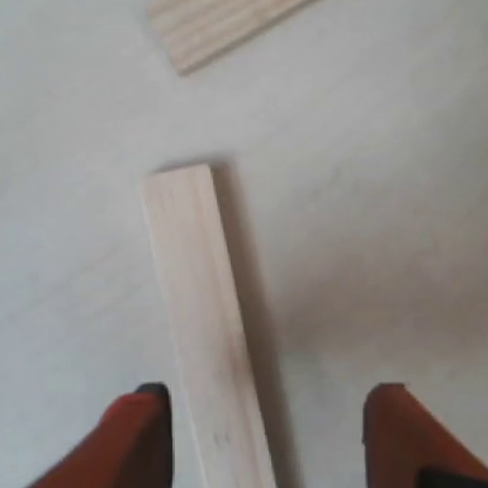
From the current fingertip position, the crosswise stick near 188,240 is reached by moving 2 cm left, 2 cm up and 4 cm forward.
